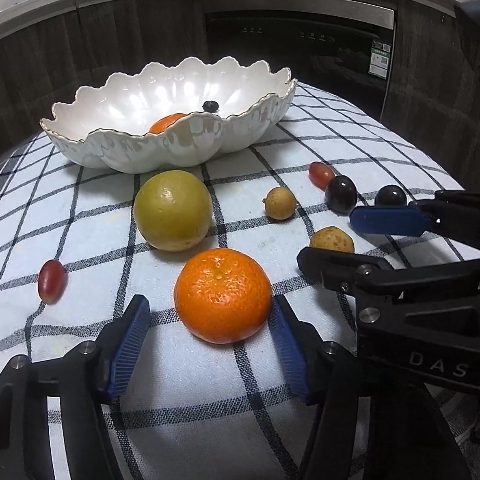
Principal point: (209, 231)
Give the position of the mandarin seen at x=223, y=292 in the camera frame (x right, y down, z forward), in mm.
[6, 23, 99]
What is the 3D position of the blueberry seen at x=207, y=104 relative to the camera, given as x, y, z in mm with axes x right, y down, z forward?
[-1, -170, 293]
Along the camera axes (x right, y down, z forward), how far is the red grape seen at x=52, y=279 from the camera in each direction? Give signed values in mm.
[-101, 28, 137]
